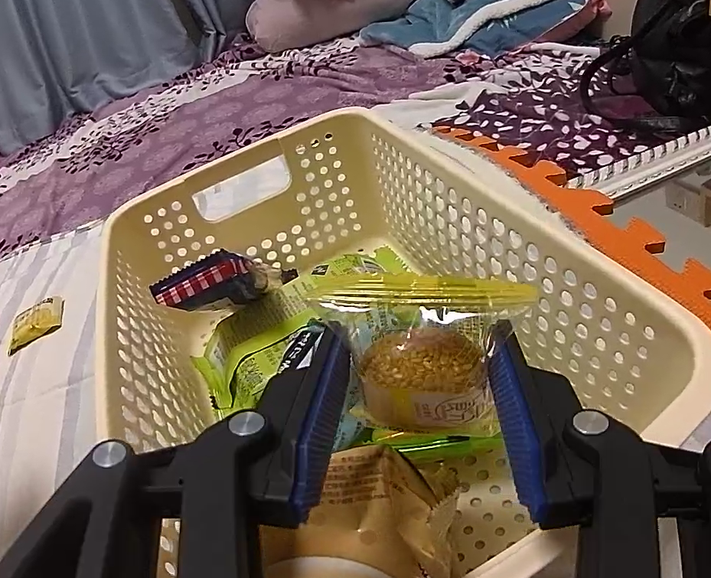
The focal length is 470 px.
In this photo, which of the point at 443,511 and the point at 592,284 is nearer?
the point at 443,511

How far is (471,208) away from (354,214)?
150mm

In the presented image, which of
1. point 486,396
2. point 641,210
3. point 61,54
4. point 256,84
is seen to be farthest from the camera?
point 61,54

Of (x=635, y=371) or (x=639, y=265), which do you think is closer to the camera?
(x=635, y=371)

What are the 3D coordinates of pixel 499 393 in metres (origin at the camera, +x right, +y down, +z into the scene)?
(0.031, 0.024, 0.099)

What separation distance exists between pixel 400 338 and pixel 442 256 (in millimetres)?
166

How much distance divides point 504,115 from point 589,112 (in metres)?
0.14

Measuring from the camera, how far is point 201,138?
0.90 m

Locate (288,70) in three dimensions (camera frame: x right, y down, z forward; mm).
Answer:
(-181, -536, 1082)

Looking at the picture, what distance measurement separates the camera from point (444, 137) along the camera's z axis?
20.23 inches

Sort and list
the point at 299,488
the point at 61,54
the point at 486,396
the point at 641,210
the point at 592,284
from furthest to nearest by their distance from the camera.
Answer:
1. the point at 61,54
2. the point at 641,210
3. the point at 592,284
4. the point at 486,396
5. the point at 299,488

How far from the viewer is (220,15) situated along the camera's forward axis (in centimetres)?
135.1

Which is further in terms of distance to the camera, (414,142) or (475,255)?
(414,142)

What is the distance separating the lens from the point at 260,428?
3.11 inches

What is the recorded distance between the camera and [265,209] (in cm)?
32.3

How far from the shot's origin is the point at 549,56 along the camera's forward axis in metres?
0.85

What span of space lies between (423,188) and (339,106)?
0.68 metres

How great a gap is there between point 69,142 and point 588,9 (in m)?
1.45

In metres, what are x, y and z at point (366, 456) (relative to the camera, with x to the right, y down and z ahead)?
(0.002, 0.053, 0.143)

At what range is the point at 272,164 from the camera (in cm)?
32.8

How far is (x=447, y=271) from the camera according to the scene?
0.900ft

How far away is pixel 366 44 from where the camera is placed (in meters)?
1.11

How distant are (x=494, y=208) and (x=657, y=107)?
2.029 ft
